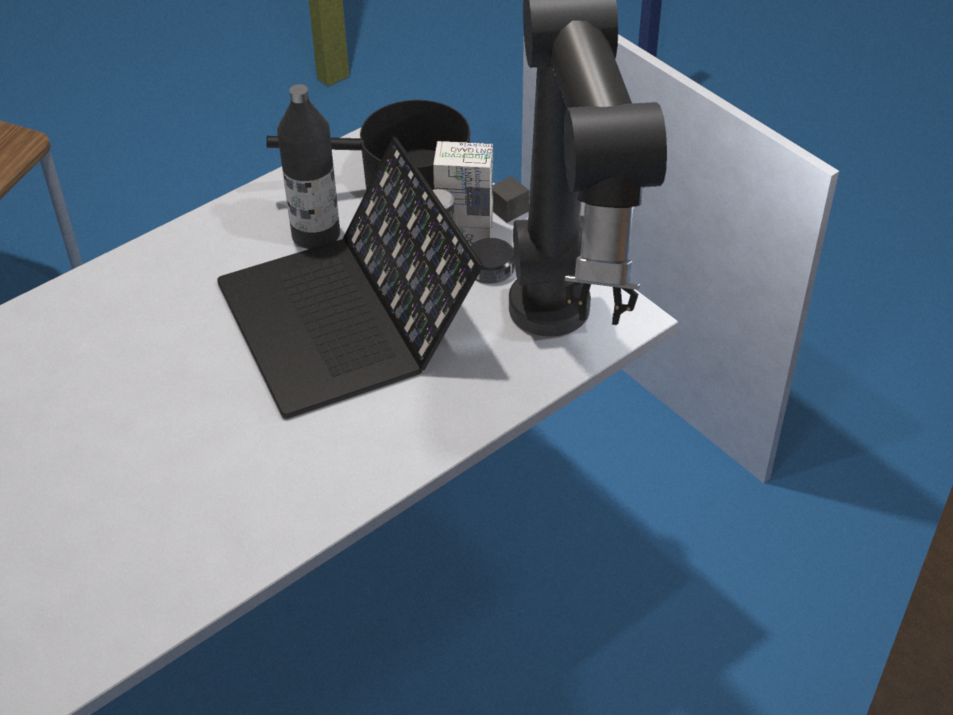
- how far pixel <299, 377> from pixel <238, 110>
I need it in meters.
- Around 1.87 meters.
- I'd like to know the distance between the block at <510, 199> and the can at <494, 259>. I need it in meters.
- Around 0.14 meters.
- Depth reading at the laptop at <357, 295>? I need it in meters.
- Around 2.41 meters.
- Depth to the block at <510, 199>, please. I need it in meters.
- Around 2.52 meters.
